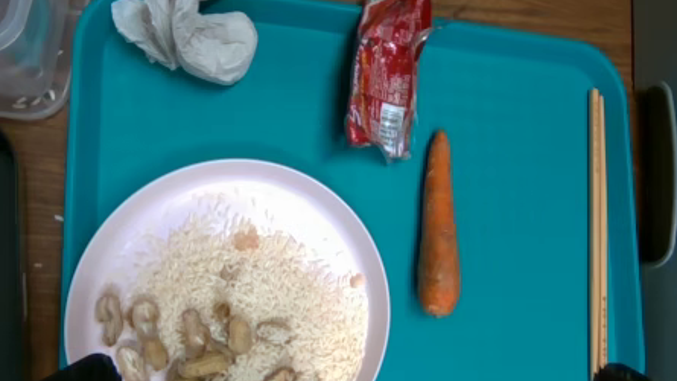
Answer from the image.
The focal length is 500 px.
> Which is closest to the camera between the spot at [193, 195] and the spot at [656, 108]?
I'd say the spot at [193, 195].
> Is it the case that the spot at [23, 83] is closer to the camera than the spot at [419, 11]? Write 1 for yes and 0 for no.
1
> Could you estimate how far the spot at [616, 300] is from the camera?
The camera is 39.4 centimeters from the spot at [616, 300].
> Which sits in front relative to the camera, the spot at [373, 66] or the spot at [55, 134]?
I'd say the spot at [55, 134].
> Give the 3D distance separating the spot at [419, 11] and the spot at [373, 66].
I'd say 4.9 centimeters.
